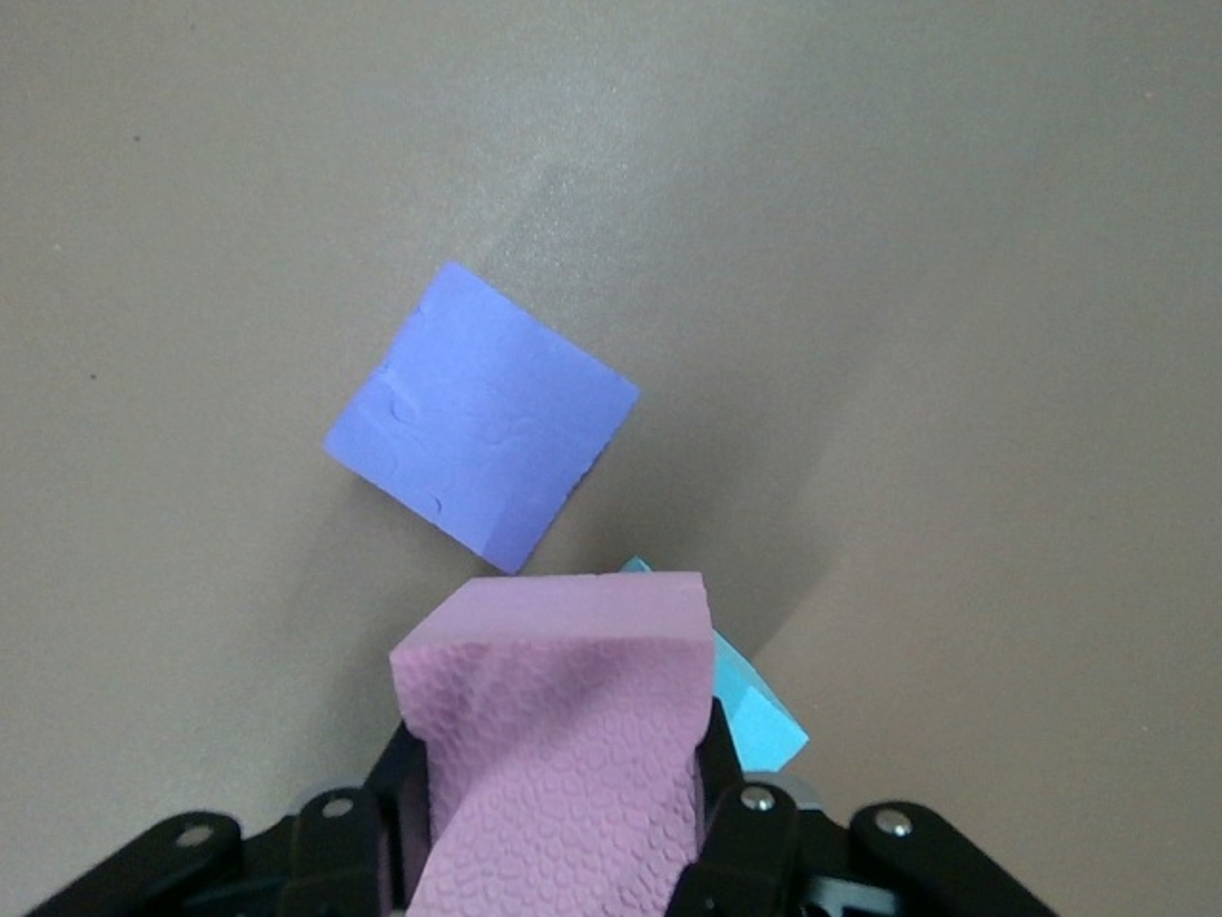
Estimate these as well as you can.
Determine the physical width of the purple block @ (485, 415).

5.7 centimeters

